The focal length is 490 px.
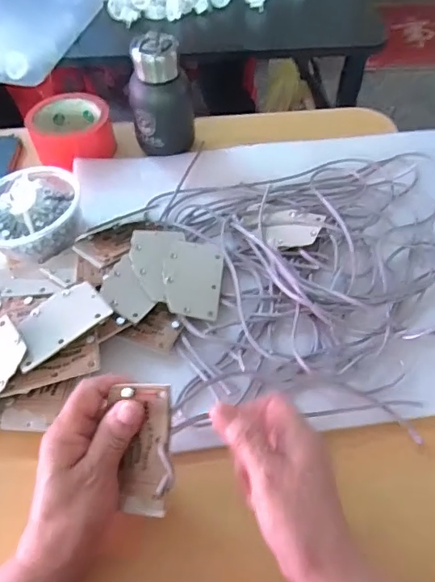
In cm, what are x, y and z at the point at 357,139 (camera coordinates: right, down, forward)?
(17.6, -18.9, 61.9)

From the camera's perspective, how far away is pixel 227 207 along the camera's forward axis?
539mm

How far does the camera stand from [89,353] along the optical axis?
0.42 meters

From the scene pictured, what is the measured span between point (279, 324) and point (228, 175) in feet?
0.70

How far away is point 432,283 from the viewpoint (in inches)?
18.46

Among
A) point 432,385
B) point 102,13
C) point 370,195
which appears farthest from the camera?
point 102,13

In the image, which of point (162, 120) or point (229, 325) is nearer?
point (229, 325)

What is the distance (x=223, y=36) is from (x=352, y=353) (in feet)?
2.07

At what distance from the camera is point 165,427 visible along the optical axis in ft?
1.05

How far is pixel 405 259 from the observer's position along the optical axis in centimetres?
49.1

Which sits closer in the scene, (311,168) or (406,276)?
(406,276)

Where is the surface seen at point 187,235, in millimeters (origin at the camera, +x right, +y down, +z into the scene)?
(-30, -57, 514)

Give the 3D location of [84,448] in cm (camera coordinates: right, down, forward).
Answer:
(-8.6, 10.2, 31.6)

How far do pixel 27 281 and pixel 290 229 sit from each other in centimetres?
26.3

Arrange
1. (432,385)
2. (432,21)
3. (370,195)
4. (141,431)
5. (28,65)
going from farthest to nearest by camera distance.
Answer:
(432,21), (28,65), (370,195), (432,385), (141,431)

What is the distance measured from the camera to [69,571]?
30.3cm

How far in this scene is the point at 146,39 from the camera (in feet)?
1.78

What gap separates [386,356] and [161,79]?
1.275 ft

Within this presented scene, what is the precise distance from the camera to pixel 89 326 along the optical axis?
420mm

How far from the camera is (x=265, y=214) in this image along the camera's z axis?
1.721 ft

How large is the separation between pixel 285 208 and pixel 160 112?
192 millimetres

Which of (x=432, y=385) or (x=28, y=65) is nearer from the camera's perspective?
(x=432, y=385)

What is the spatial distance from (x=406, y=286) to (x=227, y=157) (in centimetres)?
26.5
